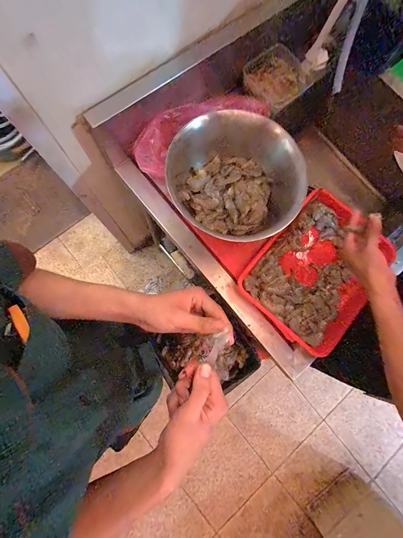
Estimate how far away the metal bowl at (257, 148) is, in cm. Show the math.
Edge pixels: (165, 176), (307, 176)
True size ≈ 34.0 cm
Size in the image = 307 − 165 = 142 px
Focal length ≈ 240 px
Depth = focal length × true size ÷ size in the image = 240 × 34.0 ÷ 142 = 57.5 cm
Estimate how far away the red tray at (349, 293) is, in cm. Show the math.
Edge pixels: (353, 211), (266, 316)
True size ≈ 34.3 cm
Size in the image = √((353 − 266)² + (316 − 211)²) = 136 px
Depth = focal length × true size ÷ size in the image = 240 × 34.3 ÷ 136 = 60.5 cm
